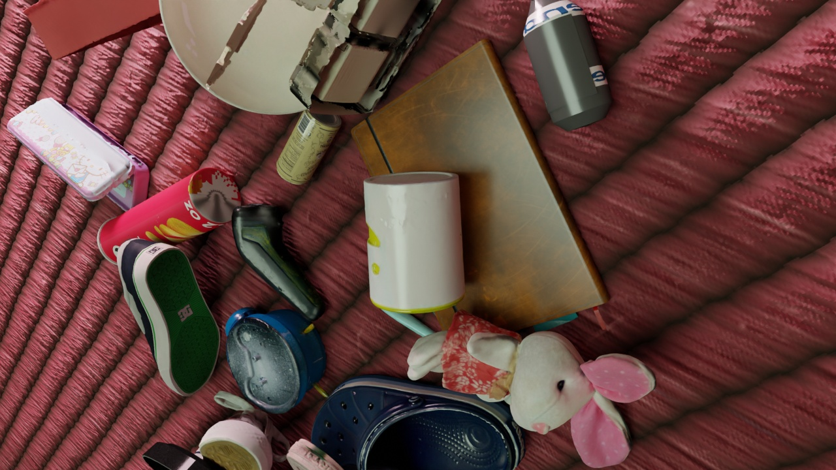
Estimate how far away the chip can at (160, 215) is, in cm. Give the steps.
Opposite edges: (99, 250), (236, 184)
Physical size across the view: about 18.9 cm
Apparent size = sqrt((236 - 99)^2 + (250 - 184)^2) = 152 px
Focal length: about 600 px
Distance = focal length * physical size / apparent size = 600 * 18.9 / 152 = 74.6 cm
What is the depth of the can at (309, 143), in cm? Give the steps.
Opposite edges: (324, 114), (288, 182)
Physical size across the view: about 7.7 cm
Apparent size = sqrt((324 - 288)^2 + (182 - 114)^2) = 77 px
Distance = focal length * physical size / apparent size = 600 * 7.7 / 77 = 60.0 cm
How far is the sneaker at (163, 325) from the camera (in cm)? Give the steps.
Opposite edges: (130, 239), (198, 390)
Physical size across the view: about 20.9 cm
Apparent size = sqrt((198 - 130)^2 + (390 - 239)^2) = 166 px
Distance = focal length * physical size / apparent size = 600 * 20.9 / 166 = 75.5 cm
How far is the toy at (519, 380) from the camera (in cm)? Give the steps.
Opposite edges: (416, 341), (631, 448)
Physical size across the view: about 19.6 cm
Apparent size = sqrt((631 - 416)^2 + (448 - 341)^2) = 240 px
Distance = focal length * physical size / apparent size = 600 * 19.6 / 240 = 49.0 cm
